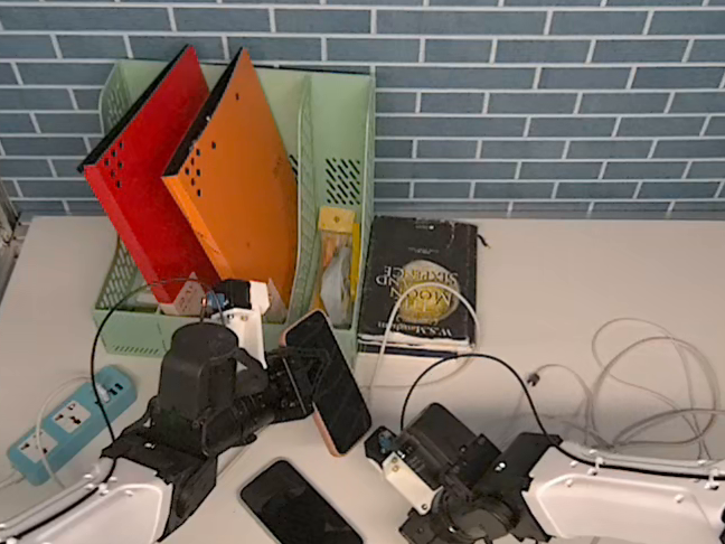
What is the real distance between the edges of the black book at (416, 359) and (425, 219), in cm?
22.7
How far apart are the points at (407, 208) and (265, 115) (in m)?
0.286
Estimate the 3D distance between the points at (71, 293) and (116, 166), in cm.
33.2
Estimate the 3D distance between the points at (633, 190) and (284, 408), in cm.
71.9
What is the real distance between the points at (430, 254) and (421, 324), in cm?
12.1
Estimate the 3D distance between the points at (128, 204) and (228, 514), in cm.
36.5
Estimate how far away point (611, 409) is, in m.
1.038
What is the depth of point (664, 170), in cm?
121.4
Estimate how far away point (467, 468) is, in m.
0.721
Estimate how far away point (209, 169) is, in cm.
87.8
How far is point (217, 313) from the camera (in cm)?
78.4
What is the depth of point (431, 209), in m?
1.272
